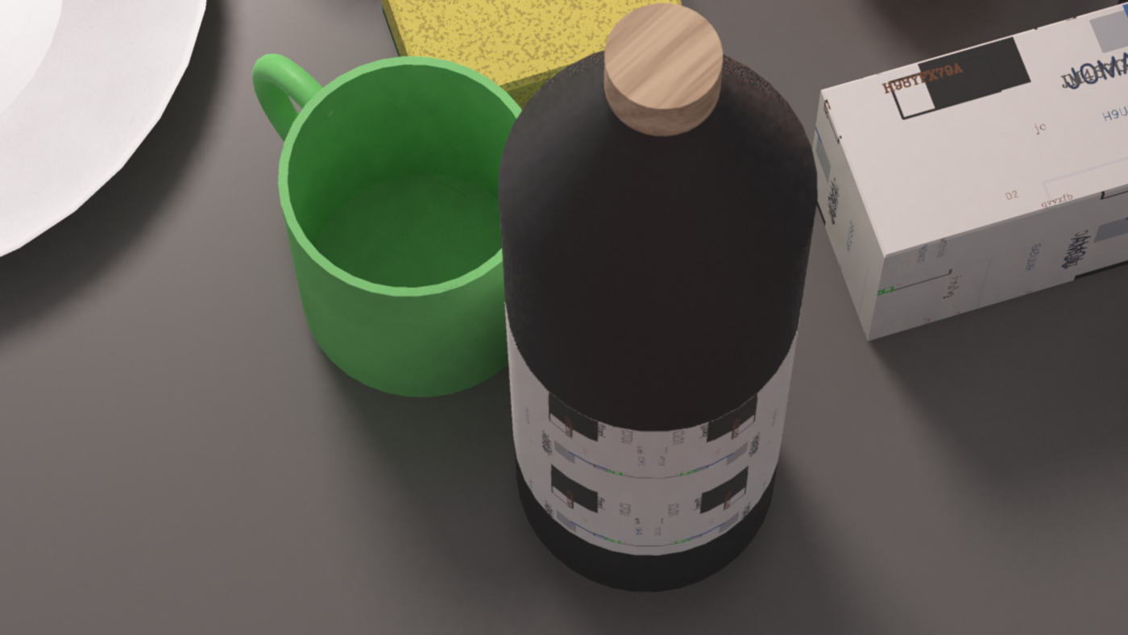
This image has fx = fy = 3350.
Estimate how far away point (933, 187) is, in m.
1.093
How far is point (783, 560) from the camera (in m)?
1.123
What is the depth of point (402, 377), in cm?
112.9
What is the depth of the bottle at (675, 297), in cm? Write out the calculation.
True span ≈ 8.4 cm
Endpoints: (505, 297), (802, 297)
Apparent span = 802 - 505 = 297 px
Distance from the camera = focal length * true span / apparent span = 3350 * 8.4 / 297 = 94.7 cm
